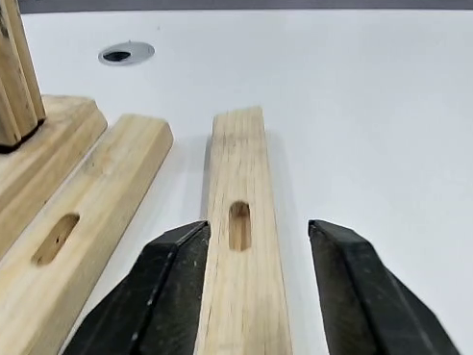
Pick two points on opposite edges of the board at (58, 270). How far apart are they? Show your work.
True size ≈ 4.6 cm
Opposite edges: (13, 245), (90, 288)
Size in the image = √((90 - 13)² + (288 - 245)²) = 88 px
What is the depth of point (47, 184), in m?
0.178
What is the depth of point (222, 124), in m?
0.214
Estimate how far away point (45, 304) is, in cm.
12.7
